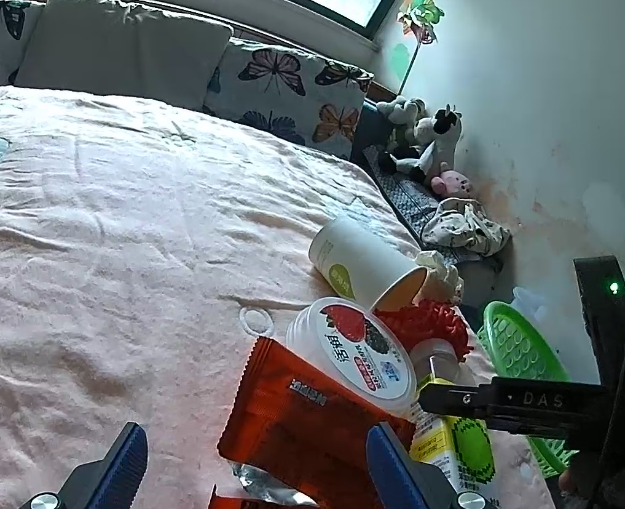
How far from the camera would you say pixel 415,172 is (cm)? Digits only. 136.2
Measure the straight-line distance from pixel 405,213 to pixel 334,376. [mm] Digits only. 1183
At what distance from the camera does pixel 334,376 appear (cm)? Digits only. 19.6
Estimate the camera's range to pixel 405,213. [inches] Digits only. 51.8
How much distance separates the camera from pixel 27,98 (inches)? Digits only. 14.6
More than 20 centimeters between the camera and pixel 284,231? Yes.
